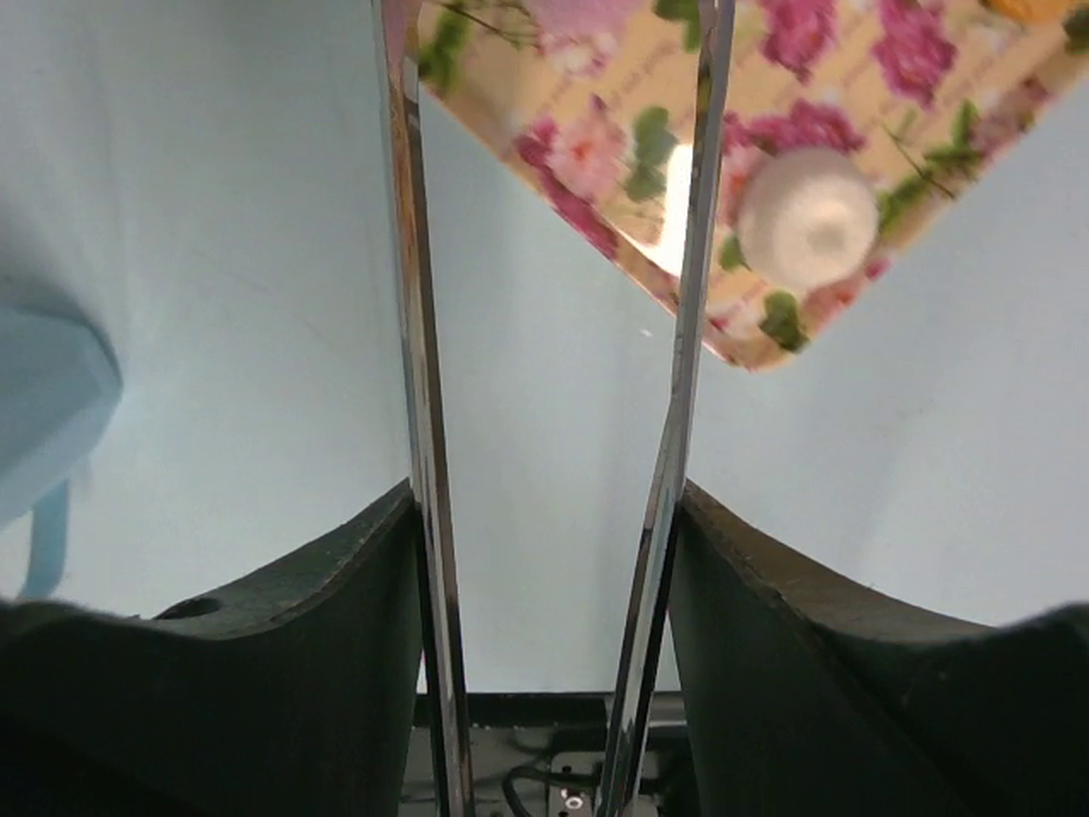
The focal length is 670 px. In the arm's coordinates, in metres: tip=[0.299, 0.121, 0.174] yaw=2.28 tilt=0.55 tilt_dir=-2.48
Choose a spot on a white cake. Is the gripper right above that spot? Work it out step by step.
White cake: pixel (809, 211)
Going straight down, the gripper lands at: (540, 330)
Gap right in the picture ≈ 0.104 m
Gap up in the picture ≈ 0.052 m
Picture right, in the arm's axes = (cos(yaw), sin(yaw)) = (cos(2.28), sin(2.28)) = (-0.651, 0.759)
Picture up, in the arm's axes = (-sin(yaw), cos(yaw)) = (-0.759, -0.651)
Move = gap right × picture right + gap up × picture up = 0.104 × (-0.651, 0.759) + 0.052 × (-0.759, -0.651) = (-0.107, 0.045) m
New position = tip + move = (0.299, 0.121) + (-0.107, 0.045) = (0.192, 0.166) m
Distance to move = √((-0.107)² + 0.045²) = 0.116 m
Lined up (within 0.02 m)? 0.116 ≥ 0.02, so no
